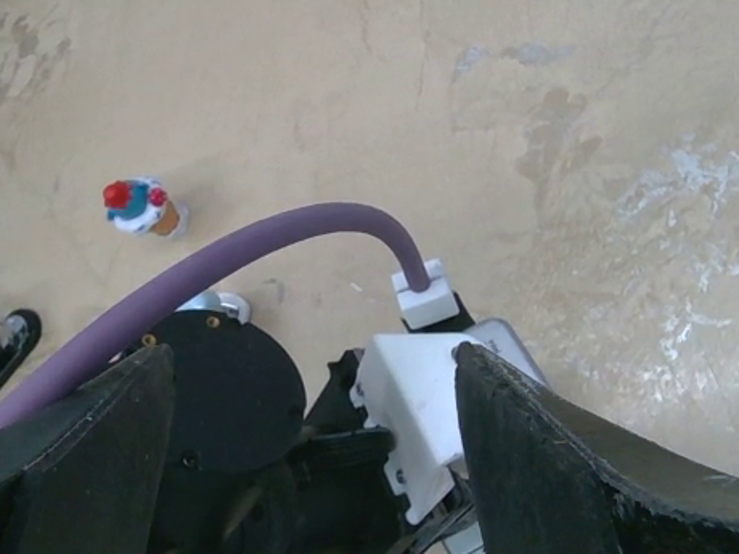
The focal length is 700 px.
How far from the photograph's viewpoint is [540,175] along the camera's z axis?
1.365 feet

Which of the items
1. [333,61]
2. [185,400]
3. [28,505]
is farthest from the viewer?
[333,61]

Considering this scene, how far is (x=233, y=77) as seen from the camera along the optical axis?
51.2cm

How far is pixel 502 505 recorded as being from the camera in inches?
4.45

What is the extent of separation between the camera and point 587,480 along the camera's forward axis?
0.08 m

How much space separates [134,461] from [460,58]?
386 mm

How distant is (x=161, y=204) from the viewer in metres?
0.45

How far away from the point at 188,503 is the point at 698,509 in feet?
0.52

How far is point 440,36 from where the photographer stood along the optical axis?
18.02 inches

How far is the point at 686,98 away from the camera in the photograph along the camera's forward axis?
1.301 feet

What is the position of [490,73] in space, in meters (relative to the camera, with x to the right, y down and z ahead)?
(0.074, -0.127, 0.440)

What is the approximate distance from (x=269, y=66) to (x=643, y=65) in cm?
24.9

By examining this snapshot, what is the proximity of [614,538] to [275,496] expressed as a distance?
0.19 m

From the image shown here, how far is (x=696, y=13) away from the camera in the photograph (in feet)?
1.33

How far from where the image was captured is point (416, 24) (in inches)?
18.34

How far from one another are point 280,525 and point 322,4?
14.89 inches

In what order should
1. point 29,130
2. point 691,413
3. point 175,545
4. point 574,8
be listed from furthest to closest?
point 29,130 > point 574,8 > point 691,413 > point 175,545

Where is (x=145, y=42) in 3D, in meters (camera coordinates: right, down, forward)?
(-0.182, -0.190, 0.551)

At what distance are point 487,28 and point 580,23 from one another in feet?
0.18

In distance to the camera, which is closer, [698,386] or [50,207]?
[698,386]

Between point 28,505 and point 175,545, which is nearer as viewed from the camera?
point 28,505

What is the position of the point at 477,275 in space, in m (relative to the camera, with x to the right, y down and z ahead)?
(0.063, -0.001, 0.418)
